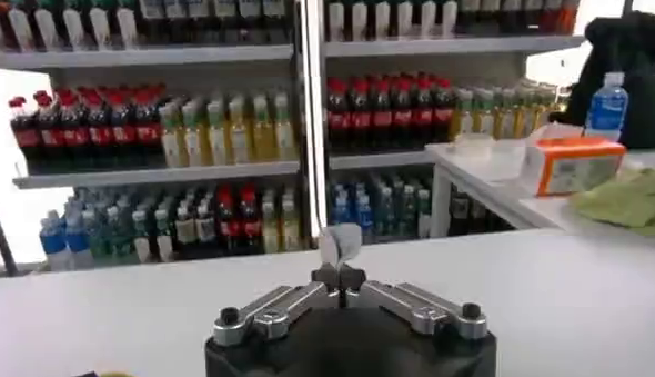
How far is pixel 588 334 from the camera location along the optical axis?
33.2 centimetres

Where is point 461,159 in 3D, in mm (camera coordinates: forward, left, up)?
(925, -337, 72)

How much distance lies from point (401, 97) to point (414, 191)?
1.087 feet

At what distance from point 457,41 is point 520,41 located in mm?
215

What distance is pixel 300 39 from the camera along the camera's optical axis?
0.993 metres

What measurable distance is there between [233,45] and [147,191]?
65.9cm

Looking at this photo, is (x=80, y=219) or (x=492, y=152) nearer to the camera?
(x=492, y=152)

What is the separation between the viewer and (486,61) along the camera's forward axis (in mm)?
1540

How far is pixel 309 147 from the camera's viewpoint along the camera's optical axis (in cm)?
110.8

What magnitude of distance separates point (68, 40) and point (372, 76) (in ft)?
3.327

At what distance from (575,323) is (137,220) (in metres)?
1.236

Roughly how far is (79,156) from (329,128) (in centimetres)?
80.0

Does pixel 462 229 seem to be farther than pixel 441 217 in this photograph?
Yes

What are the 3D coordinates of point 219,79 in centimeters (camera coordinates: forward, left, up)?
(145.2, 42.5, 42.6)

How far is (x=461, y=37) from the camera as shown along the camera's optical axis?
1.191 meters

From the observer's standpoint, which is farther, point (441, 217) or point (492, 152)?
point (441, 217)

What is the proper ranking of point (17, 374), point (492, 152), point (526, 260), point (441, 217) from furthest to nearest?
point (441, 217)
point (492, 152)
point (526, 260)
point (17, 374)

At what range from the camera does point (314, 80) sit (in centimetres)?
103.3

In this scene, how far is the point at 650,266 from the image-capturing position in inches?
17.05

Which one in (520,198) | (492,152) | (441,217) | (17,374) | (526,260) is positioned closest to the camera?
(17,374)

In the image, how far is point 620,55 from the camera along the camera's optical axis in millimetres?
964

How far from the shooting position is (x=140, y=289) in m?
0.424

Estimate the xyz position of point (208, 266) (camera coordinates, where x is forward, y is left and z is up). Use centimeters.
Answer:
(46.8, 15.3, -9.9)
